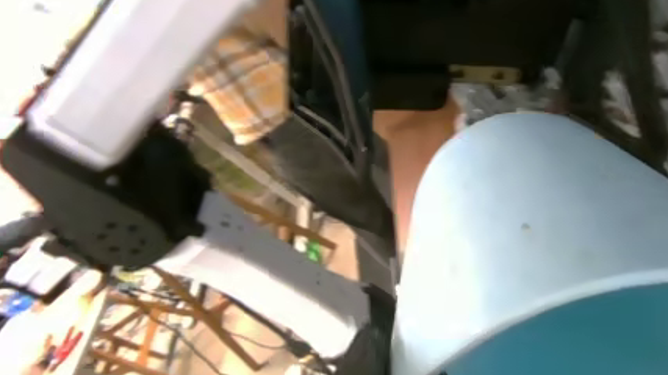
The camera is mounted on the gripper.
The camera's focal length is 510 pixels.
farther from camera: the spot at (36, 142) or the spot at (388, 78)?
the spot at (36, 142)
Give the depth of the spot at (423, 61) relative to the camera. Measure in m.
0.226 m
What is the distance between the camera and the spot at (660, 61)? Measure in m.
0.592 m
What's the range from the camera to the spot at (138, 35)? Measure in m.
0.299 m
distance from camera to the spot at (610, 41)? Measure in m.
0.187 m
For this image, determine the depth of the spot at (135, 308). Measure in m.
2.647 m
